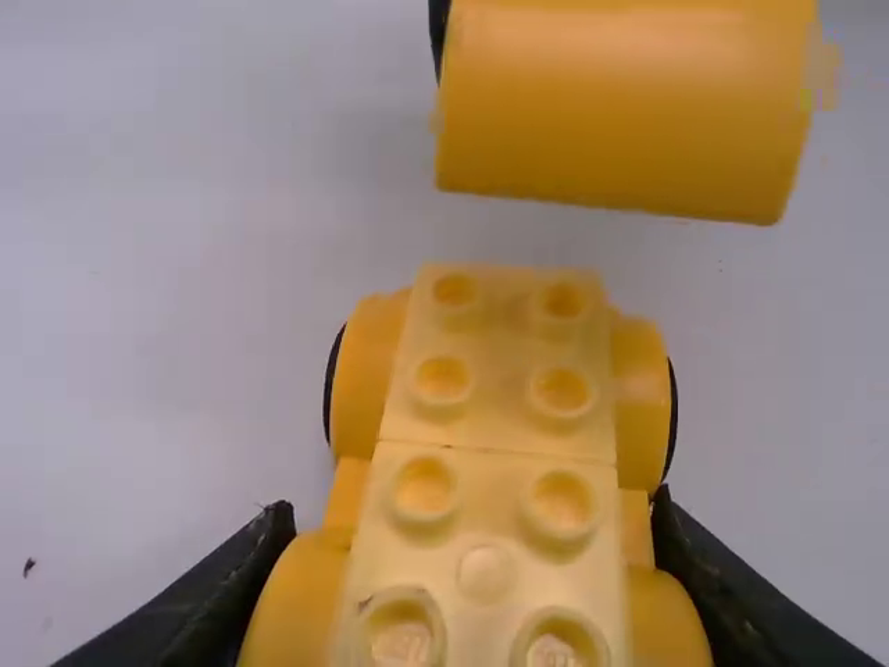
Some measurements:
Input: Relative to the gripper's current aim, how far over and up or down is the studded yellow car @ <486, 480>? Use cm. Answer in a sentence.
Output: The offset is 0.3 centimeters to the right and 2.8 centimeters up.
